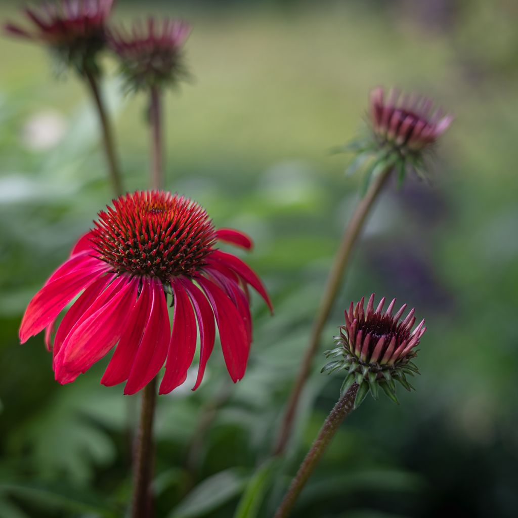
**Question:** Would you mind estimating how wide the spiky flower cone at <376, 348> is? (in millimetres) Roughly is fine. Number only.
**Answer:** 32

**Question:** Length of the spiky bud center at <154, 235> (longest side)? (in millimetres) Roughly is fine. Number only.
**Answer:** 39

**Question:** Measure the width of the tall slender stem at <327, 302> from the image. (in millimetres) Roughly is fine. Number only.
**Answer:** 4

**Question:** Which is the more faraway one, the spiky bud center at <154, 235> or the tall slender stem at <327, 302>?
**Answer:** tall slender stem

